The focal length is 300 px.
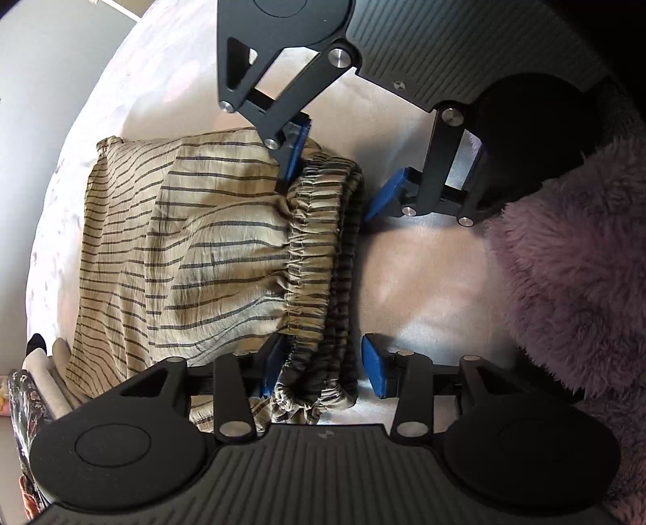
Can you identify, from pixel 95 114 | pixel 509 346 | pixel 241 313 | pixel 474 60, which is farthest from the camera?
pixel 95 114

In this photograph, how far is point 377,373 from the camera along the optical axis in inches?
4.50

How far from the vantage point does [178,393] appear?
7.5 centimetres

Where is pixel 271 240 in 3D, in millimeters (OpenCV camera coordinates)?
(-28, -16, 156)

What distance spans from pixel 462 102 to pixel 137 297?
0.260 meters

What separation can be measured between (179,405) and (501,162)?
0.432ft

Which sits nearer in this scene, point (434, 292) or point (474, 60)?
point (474, 60)

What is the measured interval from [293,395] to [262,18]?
158 millimetres

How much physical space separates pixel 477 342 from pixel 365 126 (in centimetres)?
13.7

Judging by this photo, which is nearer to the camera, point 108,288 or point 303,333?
point 303,333

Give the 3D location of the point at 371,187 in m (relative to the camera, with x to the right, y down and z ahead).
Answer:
(0.026, -0.047, 0.166)

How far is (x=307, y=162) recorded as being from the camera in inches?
6.14

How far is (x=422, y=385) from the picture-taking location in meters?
0.080

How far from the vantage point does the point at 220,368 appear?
0.092 m

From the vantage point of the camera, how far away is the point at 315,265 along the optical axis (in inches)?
5.79

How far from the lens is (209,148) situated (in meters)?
0.179

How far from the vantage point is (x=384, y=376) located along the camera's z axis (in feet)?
0.348

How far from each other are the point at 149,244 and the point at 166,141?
0.108 metres

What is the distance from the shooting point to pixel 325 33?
0.071 metres

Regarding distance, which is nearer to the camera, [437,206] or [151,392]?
[151,392]

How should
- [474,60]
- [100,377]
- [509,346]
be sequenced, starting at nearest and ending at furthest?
[474,60] → [509,346] → [100,377]

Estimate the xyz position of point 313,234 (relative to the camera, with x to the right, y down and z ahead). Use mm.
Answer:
(-6, -18, 148)

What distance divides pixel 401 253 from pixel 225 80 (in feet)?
0.390
